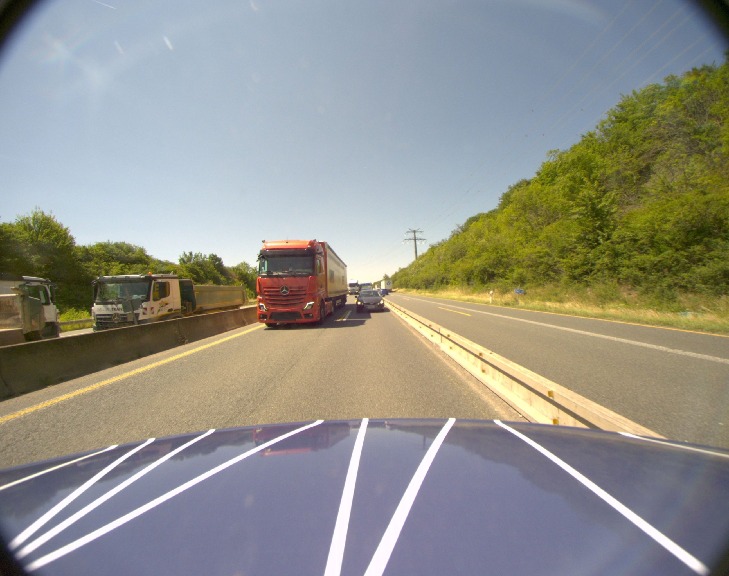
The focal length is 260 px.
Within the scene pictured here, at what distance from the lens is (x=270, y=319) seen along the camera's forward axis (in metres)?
10.1

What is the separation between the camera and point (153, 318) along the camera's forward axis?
10534 mm

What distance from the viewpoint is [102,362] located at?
5772mm

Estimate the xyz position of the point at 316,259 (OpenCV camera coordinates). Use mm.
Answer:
(-2066, -1308, 10758)

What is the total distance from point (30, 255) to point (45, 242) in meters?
2.86

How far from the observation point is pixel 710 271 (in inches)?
363

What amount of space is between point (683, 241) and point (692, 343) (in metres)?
8.01

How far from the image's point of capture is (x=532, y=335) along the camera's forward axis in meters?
7.99

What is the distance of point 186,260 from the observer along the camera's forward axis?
51.3 m

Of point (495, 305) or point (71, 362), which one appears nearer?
point (71, 362)

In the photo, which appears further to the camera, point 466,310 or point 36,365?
point 466,310

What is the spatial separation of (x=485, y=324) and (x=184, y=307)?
13.8 m

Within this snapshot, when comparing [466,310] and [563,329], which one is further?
[466,310]

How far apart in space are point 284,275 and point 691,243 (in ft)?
54.9

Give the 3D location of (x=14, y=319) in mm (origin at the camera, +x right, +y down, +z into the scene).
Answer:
(-10226, 839, 7453)

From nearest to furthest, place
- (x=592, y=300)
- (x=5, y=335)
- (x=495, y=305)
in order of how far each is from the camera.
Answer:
1. (x=5, y=335)
2. (x=592, y=300)
3. (x=495, y=305)

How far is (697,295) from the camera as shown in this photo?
985 cm

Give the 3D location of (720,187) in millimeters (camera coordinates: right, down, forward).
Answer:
(15406, -4497, 11132)

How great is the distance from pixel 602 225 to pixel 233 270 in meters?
71.1

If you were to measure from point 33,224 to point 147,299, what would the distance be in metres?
30.3

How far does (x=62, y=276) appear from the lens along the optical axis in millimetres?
26944

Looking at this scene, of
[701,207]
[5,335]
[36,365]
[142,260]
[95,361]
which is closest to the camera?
[36,365]

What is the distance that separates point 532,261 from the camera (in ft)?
64.9
